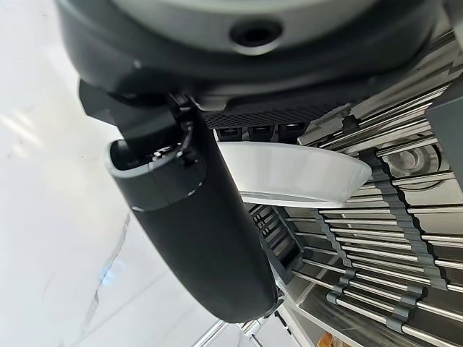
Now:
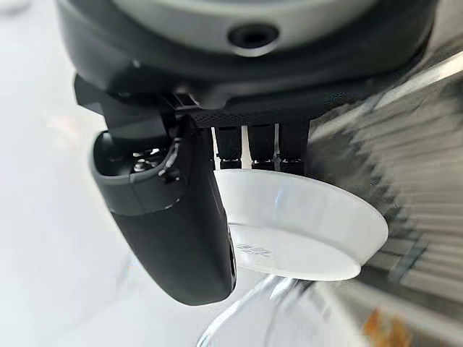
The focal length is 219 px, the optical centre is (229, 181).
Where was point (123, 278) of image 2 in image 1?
[95, 314]
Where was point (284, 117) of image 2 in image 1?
on the gripper
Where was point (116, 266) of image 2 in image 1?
[87, 303]
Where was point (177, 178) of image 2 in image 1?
on the gripper
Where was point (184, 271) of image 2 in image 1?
on the gripper
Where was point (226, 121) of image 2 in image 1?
on the gripper
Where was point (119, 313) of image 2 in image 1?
out of view
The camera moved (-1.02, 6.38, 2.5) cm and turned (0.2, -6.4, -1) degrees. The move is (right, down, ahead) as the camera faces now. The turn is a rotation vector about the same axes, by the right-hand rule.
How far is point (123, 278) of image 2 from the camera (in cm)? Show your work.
Same point in image 1: (95, 314)
Lens distortion: small
With the camera's turn undone = (95, 314) rotated by (-0.2, 6.4, 1) degrees = (124, 305)
Parallax in y = 305 − 278 = 27 px
Pixels from centre = 305 − 181 = 124 px
Depth = (focal length × move down − pixels from centre × move ahead) ÷ parallax = (219 × 6.38 − 124 × 2.5) ÷ 27 = (1397.22 − 310) ÷ 27 = 1087.22 ÷ 27 = 40.3 cm
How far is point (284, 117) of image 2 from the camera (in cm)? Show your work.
Same point in image 1: it moves with the camera, so can't triangulate
Depth by eye ≈ 8.9 cm
